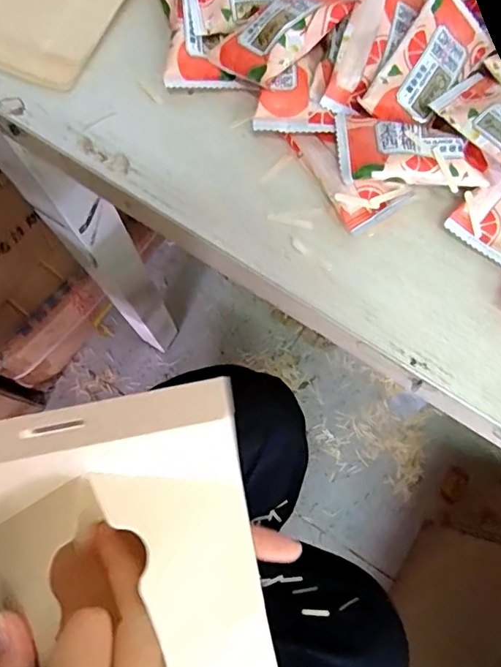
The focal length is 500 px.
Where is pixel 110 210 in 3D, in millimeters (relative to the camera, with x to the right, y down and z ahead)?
(-134, -118, 474)

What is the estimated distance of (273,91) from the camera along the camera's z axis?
235 mm

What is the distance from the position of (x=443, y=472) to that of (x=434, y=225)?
775 millimetres

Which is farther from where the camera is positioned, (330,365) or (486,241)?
(330,365)

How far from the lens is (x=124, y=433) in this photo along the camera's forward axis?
172 millimetres

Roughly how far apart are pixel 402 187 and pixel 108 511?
0.633 ft

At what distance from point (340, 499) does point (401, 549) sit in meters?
0.14

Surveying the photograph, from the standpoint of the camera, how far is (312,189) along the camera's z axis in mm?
237

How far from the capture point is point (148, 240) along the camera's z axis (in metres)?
0.85

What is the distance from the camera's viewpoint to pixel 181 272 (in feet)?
3.40

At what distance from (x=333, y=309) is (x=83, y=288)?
0.58 meters

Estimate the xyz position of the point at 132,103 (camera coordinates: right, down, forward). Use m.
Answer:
(-0.060, -0.116, 0.249)

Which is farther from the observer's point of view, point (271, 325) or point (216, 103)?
point (271, 325)

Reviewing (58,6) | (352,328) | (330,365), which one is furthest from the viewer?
(330,365)

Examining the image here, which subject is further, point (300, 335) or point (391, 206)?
point (300, 335)

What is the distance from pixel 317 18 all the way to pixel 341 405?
0.78 meters

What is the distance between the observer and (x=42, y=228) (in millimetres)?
647

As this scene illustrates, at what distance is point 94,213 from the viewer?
44.6cm

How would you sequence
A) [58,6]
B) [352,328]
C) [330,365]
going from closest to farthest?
[352,328]
[58,6]
[330,365]

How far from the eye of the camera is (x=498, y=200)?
0.750ft

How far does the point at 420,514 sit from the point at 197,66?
2.797 feet

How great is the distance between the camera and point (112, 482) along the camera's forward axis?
0.21 metres

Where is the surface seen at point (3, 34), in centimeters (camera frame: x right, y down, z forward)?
(-12.4, -15.0, 24.7)
